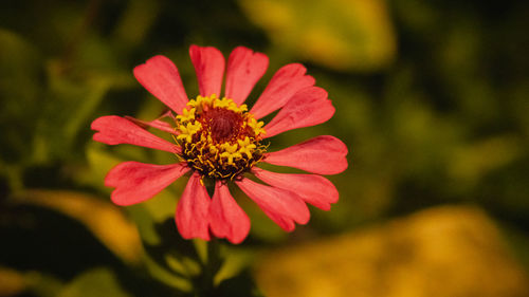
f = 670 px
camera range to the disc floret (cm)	14
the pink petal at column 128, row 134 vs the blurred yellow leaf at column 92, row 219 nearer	pink petal
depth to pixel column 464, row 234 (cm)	21
